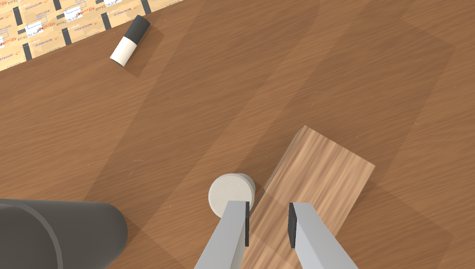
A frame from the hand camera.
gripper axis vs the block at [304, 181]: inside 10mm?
nope
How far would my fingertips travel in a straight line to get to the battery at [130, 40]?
217mm
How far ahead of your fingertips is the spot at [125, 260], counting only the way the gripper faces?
84mm
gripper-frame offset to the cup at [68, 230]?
119mm to the left, then 24mm down, then 17mm forward
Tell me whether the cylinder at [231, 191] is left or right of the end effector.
left
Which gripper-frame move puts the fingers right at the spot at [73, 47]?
191mm to the left, then 83mm up, then 167mm forward
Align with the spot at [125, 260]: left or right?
left
